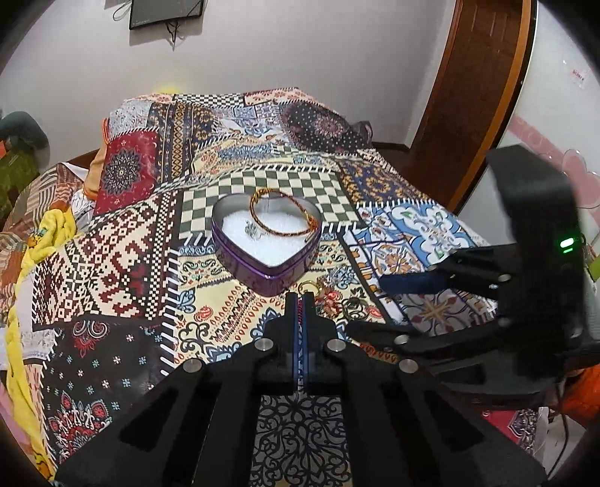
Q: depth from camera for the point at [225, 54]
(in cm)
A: Approximately 93.1 centimeters.
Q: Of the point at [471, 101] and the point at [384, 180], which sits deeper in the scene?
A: The point at [471, 101].
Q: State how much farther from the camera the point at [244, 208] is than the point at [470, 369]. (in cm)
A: Approximately 14.1 centimeters.
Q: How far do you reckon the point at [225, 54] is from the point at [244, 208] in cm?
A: Approximately 131.1 centimeters.
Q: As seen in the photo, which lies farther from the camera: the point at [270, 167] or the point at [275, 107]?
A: The point at [275, 107].
